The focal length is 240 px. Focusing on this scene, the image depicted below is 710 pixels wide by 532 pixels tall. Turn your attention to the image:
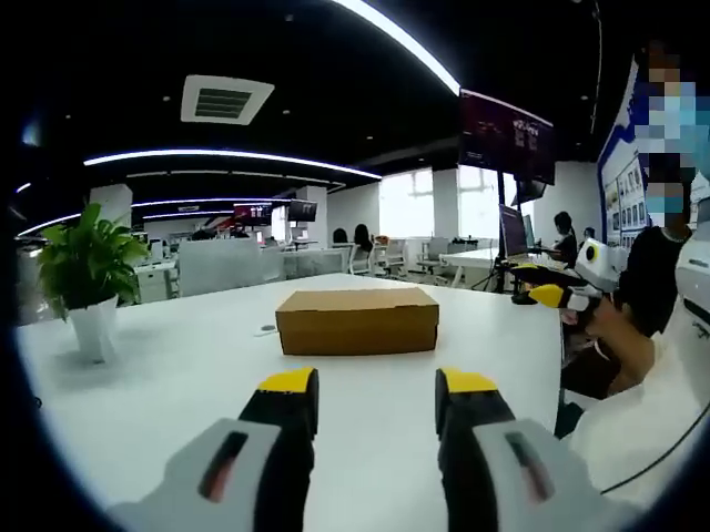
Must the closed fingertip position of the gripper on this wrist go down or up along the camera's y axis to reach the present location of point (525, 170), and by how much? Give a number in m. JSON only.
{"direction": "up", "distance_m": 0.518}

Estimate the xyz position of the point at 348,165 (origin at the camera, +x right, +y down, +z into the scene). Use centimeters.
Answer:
(-52.0, -233.9, 493.8)

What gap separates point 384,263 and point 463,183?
2.548 meters

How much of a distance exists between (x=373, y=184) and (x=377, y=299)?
585.8cm

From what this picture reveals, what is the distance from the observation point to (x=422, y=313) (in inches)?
16.07

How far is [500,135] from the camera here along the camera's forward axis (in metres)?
0.799

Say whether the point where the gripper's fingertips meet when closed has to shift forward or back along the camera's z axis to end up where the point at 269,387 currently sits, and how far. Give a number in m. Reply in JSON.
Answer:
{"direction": "back", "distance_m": 0.039}

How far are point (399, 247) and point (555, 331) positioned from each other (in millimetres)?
4560

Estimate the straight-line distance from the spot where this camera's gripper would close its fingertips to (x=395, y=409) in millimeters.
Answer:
198

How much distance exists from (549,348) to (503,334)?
124 mm

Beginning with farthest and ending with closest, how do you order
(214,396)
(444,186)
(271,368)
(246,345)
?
(444,186)
(246,345)
(271,368)
(214,396)

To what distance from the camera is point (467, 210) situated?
4.741 meters

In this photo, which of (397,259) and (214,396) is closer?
(214,396)

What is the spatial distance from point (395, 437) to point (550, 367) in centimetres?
30.1

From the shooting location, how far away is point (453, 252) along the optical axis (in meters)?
4.587

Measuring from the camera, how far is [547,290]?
0.782ft

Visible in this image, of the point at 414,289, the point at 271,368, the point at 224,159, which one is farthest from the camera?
the point at 224,159

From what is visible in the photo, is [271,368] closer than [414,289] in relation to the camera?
Yes

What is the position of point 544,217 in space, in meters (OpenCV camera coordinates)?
(3.355, -0.992, 3.574)

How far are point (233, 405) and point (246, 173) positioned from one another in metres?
5.523

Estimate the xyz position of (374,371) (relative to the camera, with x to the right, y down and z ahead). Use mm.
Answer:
(4, 171, 361)

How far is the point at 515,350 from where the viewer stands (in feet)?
1.247

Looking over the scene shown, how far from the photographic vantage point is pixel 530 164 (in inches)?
33.64

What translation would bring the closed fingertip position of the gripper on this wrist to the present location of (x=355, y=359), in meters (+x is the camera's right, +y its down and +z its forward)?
(-0.027, 0.115, 0.280)

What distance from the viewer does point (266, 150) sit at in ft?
11.426

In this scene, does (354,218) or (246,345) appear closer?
(246,345)

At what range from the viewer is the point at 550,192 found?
340.0 centimetres
